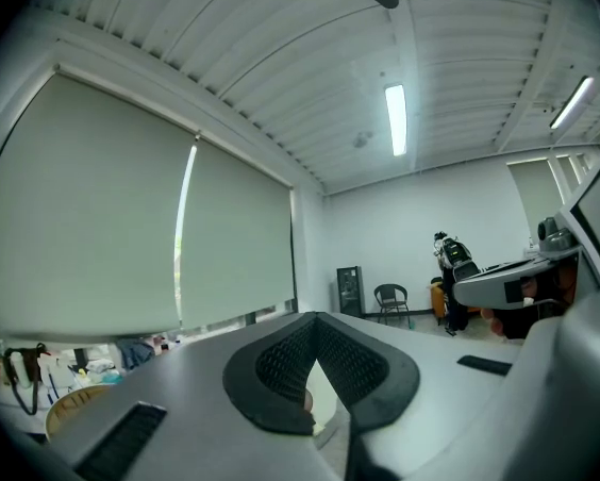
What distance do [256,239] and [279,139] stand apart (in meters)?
1.453

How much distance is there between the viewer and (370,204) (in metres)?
2.909

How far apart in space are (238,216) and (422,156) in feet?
10.476

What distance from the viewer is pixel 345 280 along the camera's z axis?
2681 mm

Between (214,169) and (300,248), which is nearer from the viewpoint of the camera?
(214,169)

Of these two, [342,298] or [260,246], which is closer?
[260,246]

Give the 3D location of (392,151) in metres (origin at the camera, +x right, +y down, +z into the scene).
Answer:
(1.540, -1.499, 2.232)

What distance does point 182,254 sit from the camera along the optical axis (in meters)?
1.251

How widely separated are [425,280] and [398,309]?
26.87 inches

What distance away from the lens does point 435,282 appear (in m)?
2.167

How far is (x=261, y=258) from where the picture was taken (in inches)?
80.44

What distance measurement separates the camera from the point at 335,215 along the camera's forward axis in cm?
328.8

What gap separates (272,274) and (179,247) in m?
1.229

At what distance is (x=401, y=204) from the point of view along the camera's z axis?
2595 mm

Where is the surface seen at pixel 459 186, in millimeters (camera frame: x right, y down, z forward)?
(2839, -940, 2020)

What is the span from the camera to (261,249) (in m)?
2.071

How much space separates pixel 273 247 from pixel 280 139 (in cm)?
155.3

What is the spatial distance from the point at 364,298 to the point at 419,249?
1.337 metres

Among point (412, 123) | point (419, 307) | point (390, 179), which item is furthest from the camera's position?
point (390, 179)

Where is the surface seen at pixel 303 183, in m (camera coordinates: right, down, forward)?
(0.061, -1.047, 2.842)

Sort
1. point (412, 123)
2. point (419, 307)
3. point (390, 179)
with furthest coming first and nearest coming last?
point (390, 179), point (419, 307), point (412, 123)

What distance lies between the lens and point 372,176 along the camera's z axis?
2.815 metres

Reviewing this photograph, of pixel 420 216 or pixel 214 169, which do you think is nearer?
pixel 214 169
